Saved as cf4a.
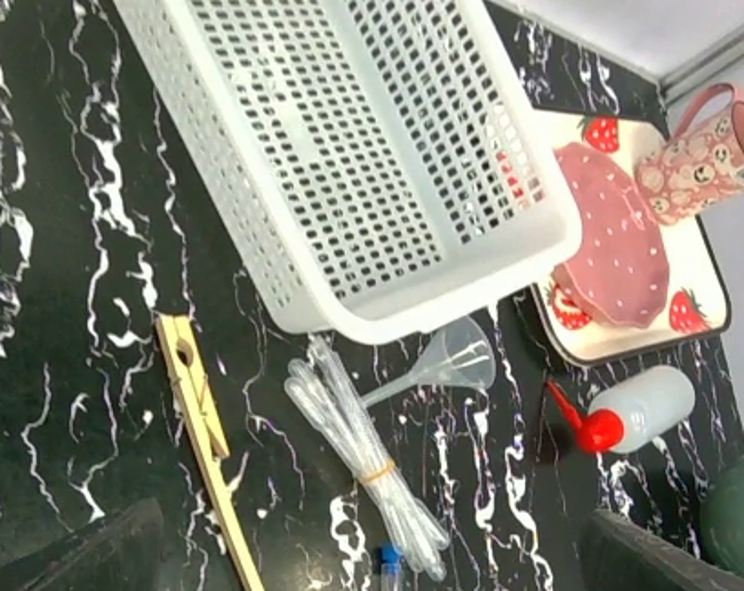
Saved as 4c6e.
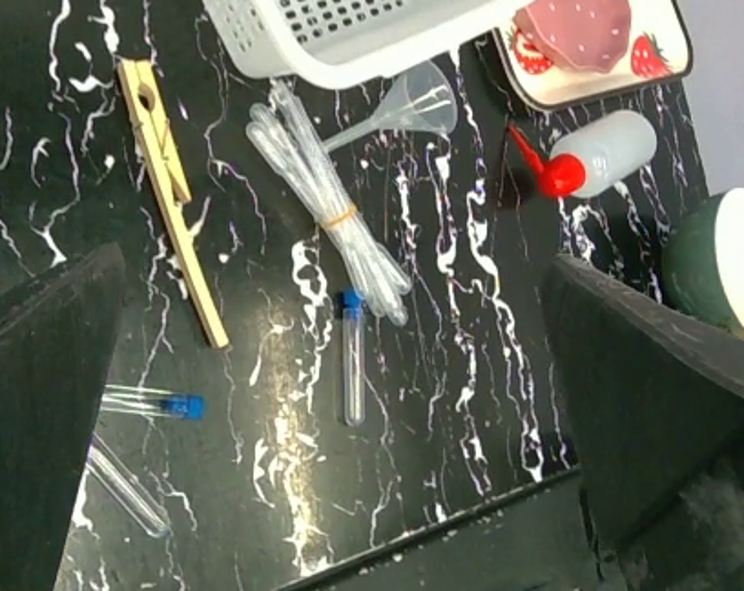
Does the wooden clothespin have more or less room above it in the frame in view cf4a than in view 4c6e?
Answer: more
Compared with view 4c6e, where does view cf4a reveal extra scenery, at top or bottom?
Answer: top
